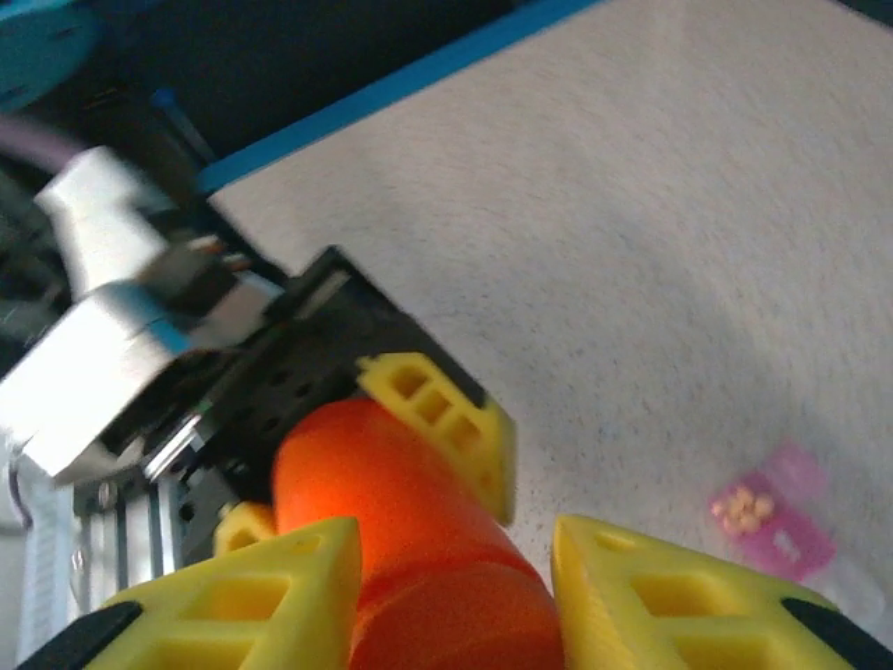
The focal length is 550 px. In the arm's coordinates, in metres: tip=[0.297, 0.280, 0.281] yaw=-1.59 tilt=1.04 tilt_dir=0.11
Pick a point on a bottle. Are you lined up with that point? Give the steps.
Bottle: at (406, 531)
Spot straight below the gripper: (465, 552)
Offset right in the picture ≈ -0.013 m
Offset up in the picture ≈ 0.006 m
Picture right, in the arm's axes = (cos(yaw), sin(yaw)) = (cos(-1.59), sin(-1.59)) = (-0.019, -1.000)
Picture up, in the arm's axes = (-sin(yaw), cos(yaw)) = (1.000, -0.019)
Move = offset right × picture right + offset up × picture up = -0.013 × (-0.019, -1.000) + 0.006 × (1.000, -0.019) = (0.006, 0.013) m
Target = tip + move = (0.297, 0.280) + (0.006, 0.013) = (0.303, 0.293) m
Length of the move = √(0.006² + 0.013²) = 0.014 m
Lined up (within 0.02 m)? 0.014 < 0.02, so yes
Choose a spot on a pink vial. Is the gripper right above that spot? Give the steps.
Pink vial: at (766, 512)
Spot straight below the gripper: (465, 552)
Offset right in the picture ≈ 0.126 m
Offset up in the picture ≈ 0.063 m
Picture right, in the arm's axes = (cos(yaw), sin(yaw)) = (cos(-1.59), sin(-1.59)) = (-0.019, -1.000)
Picture up, in the arm's axes = (-sin(yaw), cos(yaw)) = (1.000, -0.019)
Move = offset right × picture right + offset up × picture up = 0.126 × (-0.019, -1.000) + 0.063 × (1.000, -0.019) = (0.061, -0.127) m
Target = tip + move = (0.297, 0.280) + (0.061, -0.127) = (0.358, 0.153) m
Length of the move = √(0.061² + (-0.127)²) = 0.141 m
Lined up (within 0.02 m)? 0.141 ≥ 0.02, so no
